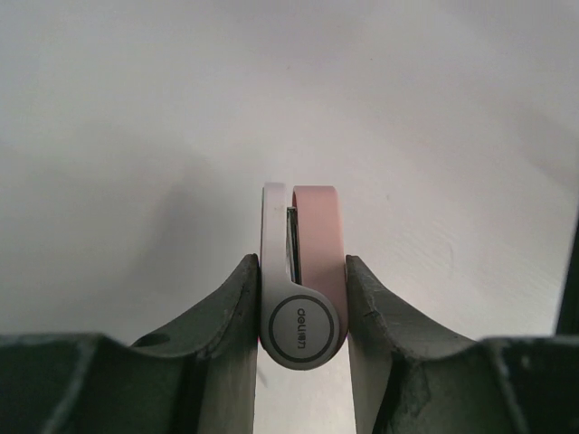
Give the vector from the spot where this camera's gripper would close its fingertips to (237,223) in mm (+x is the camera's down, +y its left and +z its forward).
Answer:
(-15, 31, 43)

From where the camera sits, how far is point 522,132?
0.902 feet

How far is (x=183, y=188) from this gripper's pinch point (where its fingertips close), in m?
0.08

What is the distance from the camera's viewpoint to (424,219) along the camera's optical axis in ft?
0.74

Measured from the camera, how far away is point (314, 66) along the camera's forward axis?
232 mm

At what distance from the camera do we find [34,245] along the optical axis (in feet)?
0.54

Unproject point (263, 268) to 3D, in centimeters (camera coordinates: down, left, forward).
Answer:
(1.7, 0.8, 12.8)

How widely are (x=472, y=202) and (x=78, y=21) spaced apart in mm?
241

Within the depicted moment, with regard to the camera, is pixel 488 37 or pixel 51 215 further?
pixel 488 37

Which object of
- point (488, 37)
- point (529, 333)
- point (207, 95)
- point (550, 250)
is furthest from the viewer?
point (488, 37)

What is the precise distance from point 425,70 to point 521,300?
0.16 meters

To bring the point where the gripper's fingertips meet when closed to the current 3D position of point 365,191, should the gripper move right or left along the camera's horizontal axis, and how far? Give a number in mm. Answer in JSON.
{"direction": "right", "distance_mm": 37}

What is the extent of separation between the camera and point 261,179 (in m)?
0.20

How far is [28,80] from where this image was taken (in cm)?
18.1

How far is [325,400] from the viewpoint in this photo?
181 millimetres

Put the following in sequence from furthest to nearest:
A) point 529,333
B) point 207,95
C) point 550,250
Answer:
point 550,250, point 529,333, point 207,95

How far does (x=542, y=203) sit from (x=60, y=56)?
0.988 ft

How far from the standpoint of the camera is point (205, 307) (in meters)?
0.10

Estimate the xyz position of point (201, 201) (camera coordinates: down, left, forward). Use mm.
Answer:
(-8, 42, 190)

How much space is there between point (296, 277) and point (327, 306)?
1.6 cm

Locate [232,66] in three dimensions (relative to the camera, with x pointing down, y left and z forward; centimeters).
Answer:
(-8.2, 3.1, 21.5)

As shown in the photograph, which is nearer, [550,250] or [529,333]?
[529,333]

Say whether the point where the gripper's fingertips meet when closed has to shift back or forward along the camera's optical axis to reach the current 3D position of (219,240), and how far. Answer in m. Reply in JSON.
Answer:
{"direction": "forward", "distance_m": 0.038}

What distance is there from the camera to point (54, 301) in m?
0.16

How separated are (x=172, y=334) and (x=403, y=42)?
9.99 inches

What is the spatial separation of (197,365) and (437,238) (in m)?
0.20

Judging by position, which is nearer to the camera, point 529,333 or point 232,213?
point 232,213
